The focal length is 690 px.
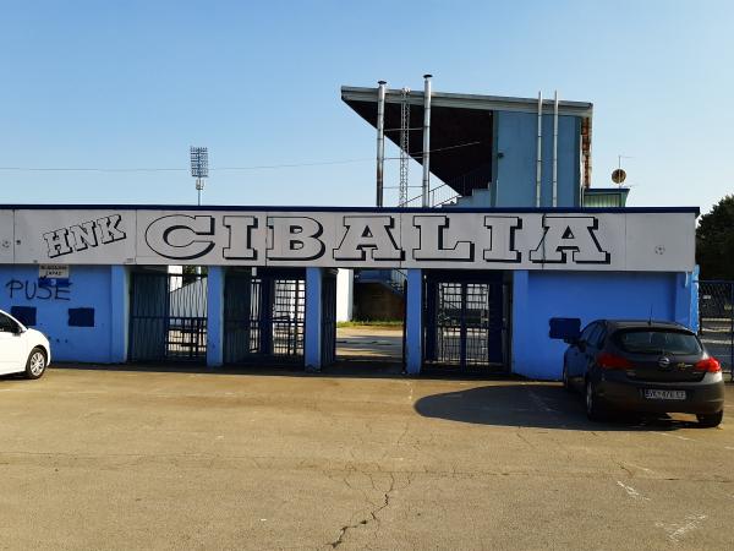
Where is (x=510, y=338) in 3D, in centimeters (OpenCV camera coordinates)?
(339, 149, 1633)

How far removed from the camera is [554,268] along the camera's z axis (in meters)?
15.5

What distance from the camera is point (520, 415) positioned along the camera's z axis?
35.1ft

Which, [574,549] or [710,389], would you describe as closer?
[574,549]

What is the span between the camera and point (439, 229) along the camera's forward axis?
1575 centimetres

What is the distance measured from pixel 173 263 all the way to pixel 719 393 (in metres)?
11.7

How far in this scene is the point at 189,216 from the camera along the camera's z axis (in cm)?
1634

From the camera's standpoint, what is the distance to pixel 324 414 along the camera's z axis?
34.2ft

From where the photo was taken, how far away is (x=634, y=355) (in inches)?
381

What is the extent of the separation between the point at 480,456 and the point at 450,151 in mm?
30305

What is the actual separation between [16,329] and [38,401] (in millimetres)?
2611

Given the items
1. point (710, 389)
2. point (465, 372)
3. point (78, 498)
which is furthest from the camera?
point (465, 372)

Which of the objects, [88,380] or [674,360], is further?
[88,380]

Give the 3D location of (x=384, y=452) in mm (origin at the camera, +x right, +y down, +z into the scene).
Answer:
(205, 2044, 8008)

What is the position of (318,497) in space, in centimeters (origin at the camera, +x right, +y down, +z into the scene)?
(-43, 197, 615)

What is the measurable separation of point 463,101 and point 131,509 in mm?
26571

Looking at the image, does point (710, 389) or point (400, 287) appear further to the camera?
point (400, 287)

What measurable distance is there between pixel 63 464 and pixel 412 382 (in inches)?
328

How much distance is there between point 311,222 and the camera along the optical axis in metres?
16.1

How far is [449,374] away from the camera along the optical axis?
52.9ft

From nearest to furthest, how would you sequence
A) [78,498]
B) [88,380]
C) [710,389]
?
[78,498]
[710,389]
[88,380]

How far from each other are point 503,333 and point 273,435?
31.9ft

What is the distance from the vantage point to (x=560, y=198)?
97.4 ft
